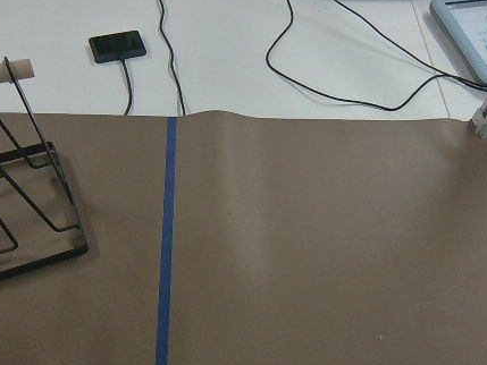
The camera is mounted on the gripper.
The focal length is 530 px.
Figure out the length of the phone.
about 71 mm
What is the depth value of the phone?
about 776 mm
